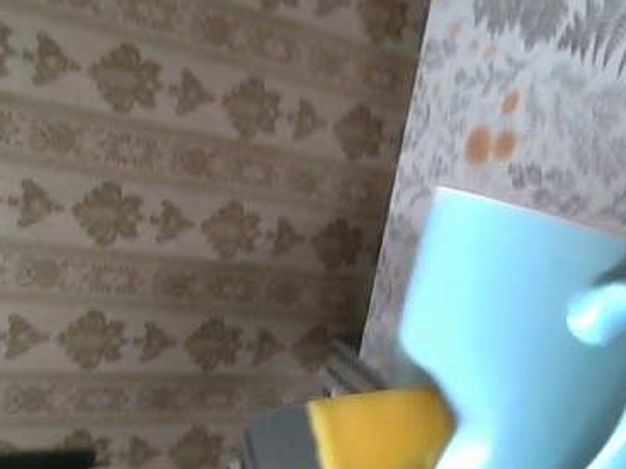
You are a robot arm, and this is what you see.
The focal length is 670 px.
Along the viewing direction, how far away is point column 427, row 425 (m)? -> 0.169 m
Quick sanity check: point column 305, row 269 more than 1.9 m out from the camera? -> no
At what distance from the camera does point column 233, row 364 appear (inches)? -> 32.7 in
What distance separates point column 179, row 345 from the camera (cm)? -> 79.9 cm
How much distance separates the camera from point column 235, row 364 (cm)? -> 83.1 cm
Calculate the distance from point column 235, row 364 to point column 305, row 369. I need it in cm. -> 9.4 cm
